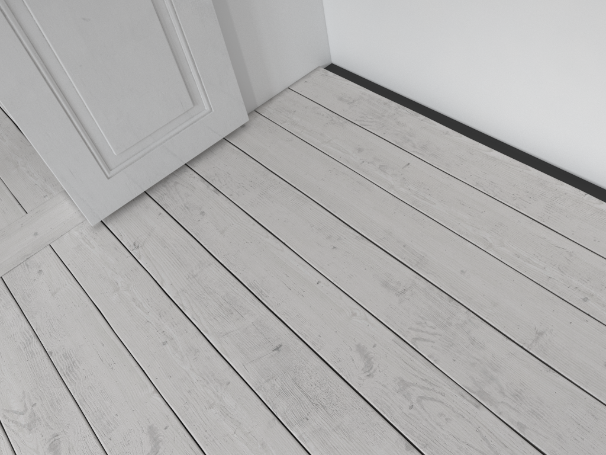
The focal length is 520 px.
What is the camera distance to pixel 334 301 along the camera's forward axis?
4.60ft

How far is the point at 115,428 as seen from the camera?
128 cm

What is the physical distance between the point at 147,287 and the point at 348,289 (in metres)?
0.59

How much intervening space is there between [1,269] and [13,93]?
0.63 metres

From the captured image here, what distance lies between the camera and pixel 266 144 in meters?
1.87

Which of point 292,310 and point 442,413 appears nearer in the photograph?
point 442,413

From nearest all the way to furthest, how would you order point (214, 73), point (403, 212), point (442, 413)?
point (442, 413) < point (403, 212) < point (214, 73)

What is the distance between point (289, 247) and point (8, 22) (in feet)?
3.01

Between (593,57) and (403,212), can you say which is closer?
(593,57)

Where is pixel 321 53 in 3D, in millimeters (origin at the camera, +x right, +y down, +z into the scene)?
(72, -690, 2101)

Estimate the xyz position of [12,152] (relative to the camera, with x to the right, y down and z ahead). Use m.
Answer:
(-1.17, -0.29, 2.11)

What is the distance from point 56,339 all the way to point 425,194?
45.3 inches

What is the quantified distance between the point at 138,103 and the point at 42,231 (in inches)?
22.4

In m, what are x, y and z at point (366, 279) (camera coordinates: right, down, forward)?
(0.17, 0.15, 1.43)

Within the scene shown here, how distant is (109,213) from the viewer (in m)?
1.73

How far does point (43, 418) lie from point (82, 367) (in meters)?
0.15

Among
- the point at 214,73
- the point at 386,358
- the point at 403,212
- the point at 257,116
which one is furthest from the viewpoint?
the point at 257,116

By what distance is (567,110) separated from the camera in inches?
57.0

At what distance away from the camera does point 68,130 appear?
1.50 meters

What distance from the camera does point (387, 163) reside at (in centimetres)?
170

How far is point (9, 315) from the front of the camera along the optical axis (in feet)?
5.13

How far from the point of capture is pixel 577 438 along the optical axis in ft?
3.57

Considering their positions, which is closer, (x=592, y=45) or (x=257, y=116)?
(x=592, y=45)
